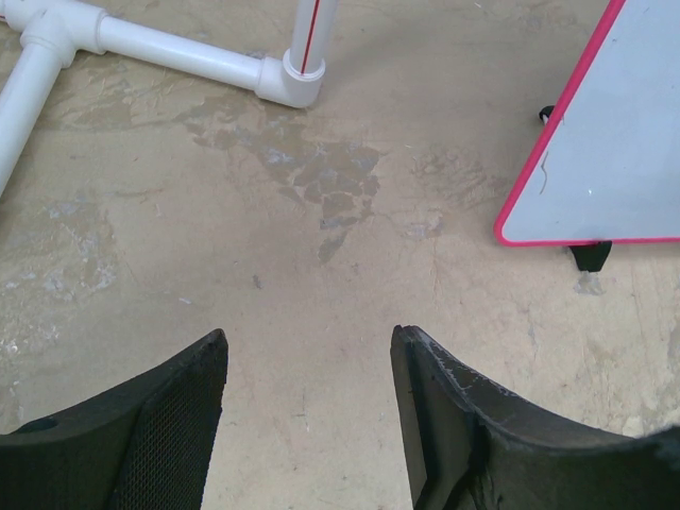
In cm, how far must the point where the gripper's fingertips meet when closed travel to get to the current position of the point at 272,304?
20.2

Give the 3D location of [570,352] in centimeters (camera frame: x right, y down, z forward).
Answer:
(20.0, 8.5, 39.4)

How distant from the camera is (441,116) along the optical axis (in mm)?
437

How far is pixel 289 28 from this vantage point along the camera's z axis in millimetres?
426

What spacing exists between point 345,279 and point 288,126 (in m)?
0.142

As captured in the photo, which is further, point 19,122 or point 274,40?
point 274,40

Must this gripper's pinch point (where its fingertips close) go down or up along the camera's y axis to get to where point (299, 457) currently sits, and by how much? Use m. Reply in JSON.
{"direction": "down", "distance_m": 0.116}

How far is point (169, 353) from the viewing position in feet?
1.043

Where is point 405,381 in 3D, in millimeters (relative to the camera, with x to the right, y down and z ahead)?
(20, 39, 140)

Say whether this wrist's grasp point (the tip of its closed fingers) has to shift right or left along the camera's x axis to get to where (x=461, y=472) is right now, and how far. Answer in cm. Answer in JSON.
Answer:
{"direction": "right", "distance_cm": 3.1}

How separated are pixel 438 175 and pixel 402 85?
0.098m

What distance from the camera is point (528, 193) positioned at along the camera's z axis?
34.5cm

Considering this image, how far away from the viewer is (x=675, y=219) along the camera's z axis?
15.77 inches

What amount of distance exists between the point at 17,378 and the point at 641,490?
13.73 inches

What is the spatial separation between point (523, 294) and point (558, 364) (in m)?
0.066

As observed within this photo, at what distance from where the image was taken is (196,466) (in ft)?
0.378

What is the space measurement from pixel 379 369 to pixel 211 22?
0.334 m

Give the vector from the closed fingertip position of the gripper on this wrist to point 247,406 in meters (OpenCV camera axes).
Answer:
(-0.058, 0.081, 0.171)

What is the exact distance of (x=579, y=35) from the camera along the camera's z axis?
1.707 ft

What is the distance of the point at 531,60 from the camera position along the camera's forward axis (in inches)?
19.29

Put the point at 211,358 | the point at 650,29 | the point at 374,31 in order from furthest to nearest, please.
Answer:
1. the point at 374,31
2. the point at 650,29
3. the point at 211,358

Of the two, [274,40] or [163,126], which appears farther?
[274,40]

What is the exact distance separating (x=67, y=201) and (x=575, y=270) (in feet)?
1.411

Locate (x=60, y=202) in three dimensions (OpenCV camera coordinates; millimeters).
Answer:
(-203, -38, 330)

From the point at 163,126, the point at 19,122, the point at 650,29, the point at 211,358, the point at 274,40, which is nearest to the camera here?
the point at 211,358

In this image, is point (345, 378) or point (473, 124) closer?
point (345, 378)

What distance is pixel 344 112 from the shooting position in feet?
1.352
